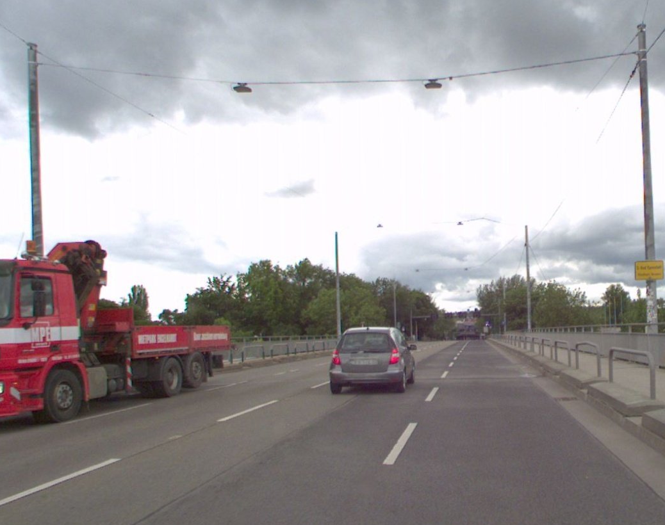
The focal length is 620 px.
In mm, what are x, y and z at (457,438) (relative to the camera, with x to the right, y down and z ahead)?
(1671, 2312, 7953)

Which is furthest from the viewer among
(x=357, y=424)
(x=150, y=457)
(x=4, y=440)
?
(x=4, y=440)

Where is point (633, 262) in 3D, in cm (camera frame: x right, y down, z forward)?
(934, -9, 1784)

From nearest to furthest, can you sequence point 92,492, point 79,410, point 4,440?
1. point 92,492
2. point 4,440
3. point 79,410

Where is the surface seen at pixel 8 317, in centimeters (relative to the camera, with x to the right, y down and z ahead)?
(-515, 97, 1172)

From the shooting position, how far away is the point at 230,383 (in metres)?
19.6

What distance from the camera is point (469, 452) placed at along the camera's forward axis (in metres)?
7.06

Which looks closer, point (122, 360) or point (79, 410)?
point (79, 410)

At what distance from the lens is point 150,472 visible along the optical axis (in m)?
6.97

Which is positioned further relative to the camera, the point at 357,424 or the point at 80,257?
the point at 80,257

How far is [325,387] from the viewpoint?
15.9 m

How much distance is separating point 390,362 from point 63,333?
6.23 meters

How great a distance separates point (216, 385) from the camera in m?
19.0

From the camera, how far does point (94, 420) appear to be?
12.0 metres

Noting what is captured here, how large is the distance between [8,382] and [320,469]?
704 cm

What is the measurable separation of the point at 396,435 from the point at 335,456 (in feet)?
4.78

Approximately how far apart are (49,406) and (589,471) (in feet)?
32.6

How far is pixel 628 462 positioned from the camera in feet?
20.0

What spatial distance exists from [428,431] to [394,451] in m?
1.45

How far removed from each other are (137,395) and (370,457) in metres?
11.5

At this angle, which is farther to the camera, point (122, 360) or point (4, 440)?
point (122, 360)

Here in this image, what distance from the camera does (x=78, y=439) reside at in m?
9.71

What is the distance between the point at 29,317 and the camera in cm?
1214
